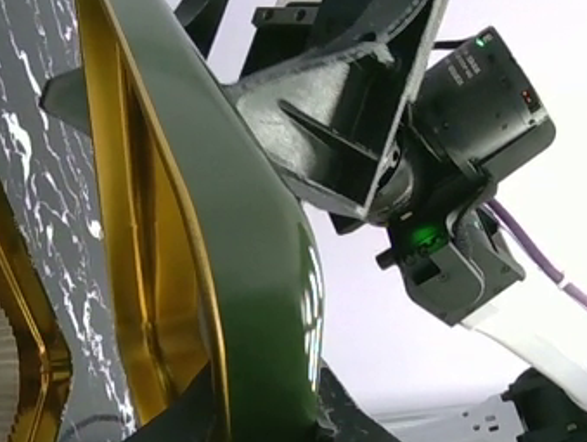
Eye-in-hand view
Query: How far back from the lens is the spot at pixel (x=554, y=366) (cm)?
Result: 48 cm
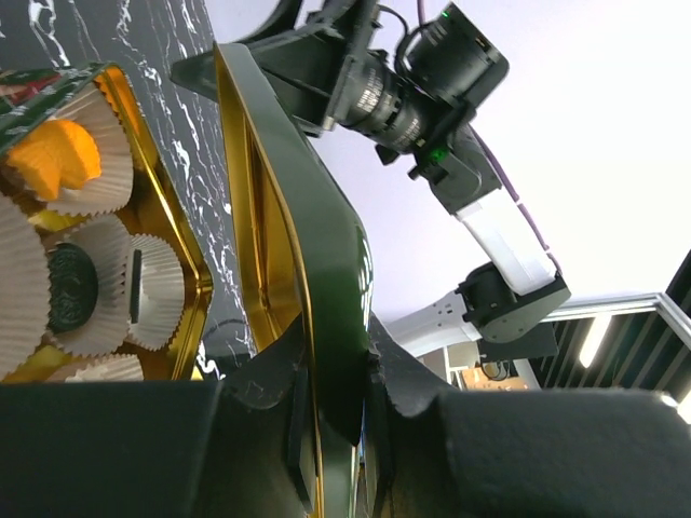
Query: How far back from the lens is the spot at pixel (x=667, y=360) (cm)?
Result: 286 cm
